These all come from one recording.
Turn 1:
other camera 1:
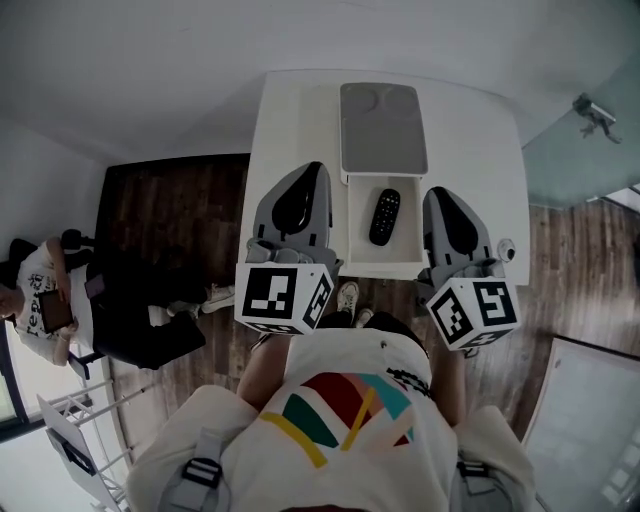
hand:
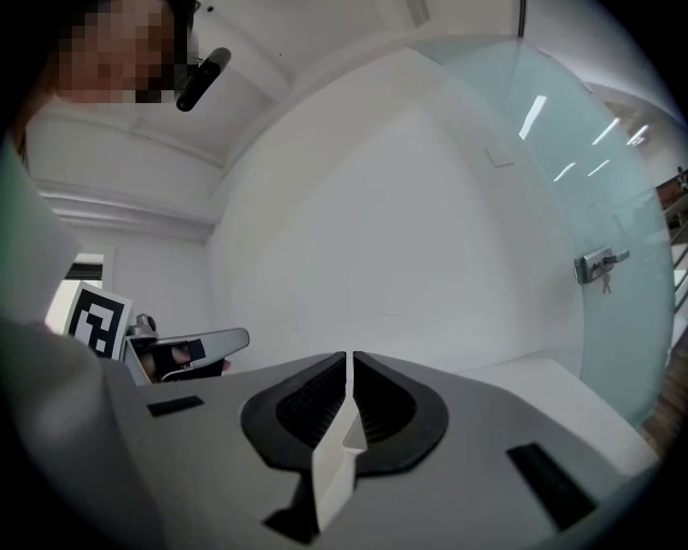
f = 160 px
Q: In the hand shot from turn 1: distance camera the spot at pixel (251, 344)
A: It's about 938 millimeters away.
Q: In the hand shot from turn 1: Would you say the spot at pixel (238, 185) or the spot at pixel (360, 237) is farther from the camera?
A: It would be the spot at pixel (238, 185).
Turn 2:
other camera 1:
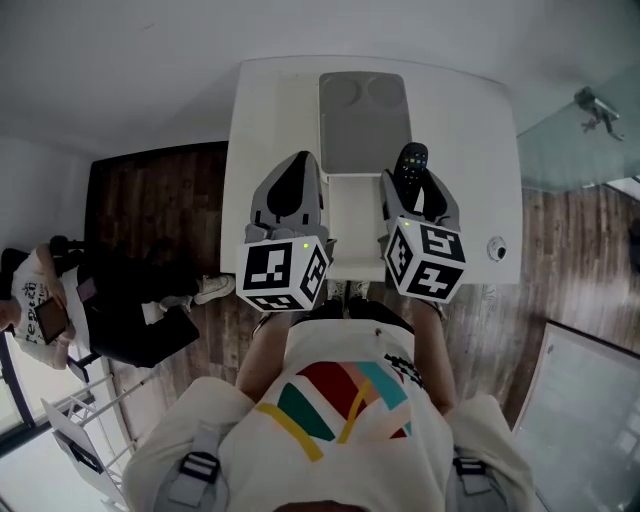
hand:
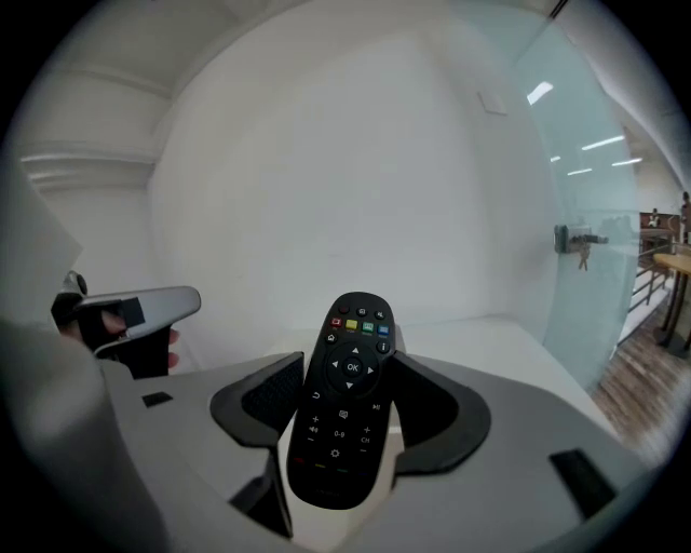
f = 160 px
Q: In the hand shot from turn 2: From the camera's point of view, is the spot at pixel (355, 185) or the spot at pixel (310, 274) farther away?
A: I'd go with the spot at pixel (310, 274).
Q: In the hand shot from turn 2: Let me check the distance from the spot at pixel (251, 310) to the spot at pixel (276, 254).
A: Just about 307 millimeters.
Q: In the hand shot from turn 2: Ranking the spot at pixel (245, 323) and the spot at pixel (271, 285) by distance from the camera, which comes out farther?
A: My answer is the spot at pixel (245, 323).
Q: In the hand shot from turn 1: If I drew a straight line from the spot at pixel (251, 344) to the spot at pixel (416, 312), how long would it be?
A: roughly 1023 millimeters
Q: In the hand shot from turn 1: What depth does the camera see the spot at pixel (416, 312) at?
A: Estimated at 512 millimeters.
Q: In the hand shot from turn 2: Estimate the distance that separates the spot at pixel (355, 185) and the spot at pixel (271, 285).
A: It comes to 461 millimeters.
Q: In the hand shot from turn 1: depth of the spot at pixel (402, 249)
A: It's about 537 millimeters away.
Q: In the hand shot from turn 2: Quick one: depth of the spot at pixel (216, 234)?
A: About 600 millimeters from the camera.
